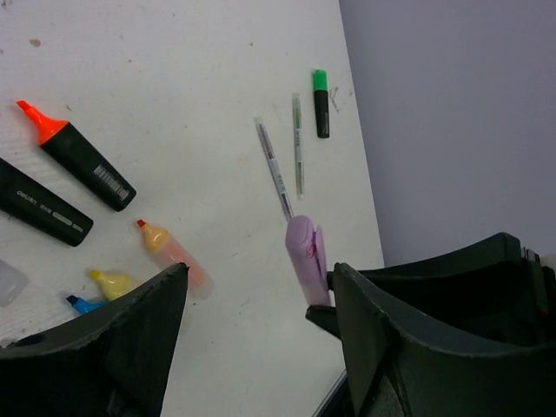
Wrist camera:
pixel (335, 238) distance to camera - 22.2 in
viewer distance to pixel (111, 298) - 10.4 in
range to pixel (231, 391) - 14.4 in
